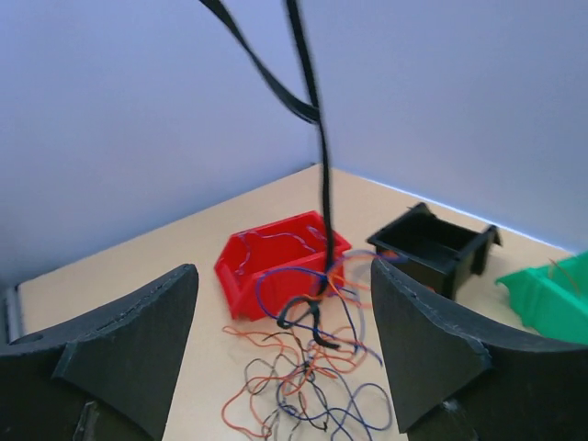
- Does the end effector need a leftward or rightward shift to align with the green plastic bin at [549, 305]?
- Should be right.
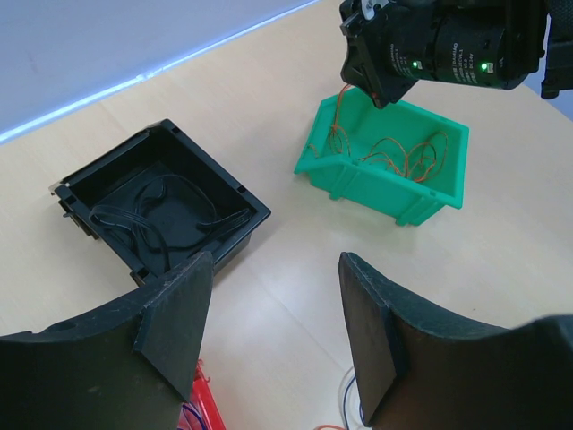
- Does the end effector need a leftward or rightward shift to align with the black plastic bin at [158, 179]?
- Should be left.
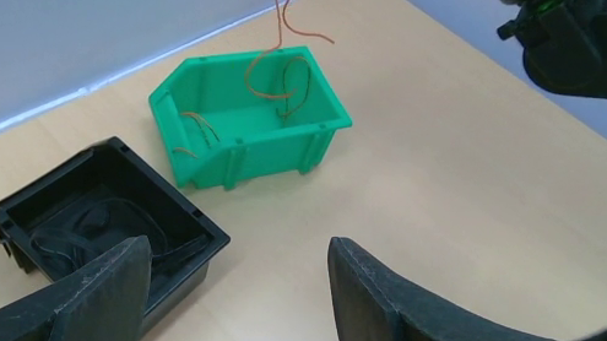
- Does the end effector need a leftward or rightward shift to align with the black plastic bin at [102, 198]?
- Should be left.
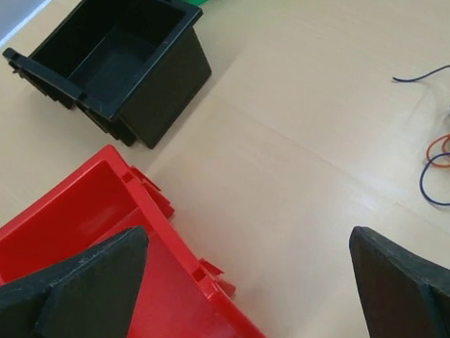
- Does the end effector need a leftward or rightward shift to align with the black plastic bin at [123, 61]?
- Should be left.
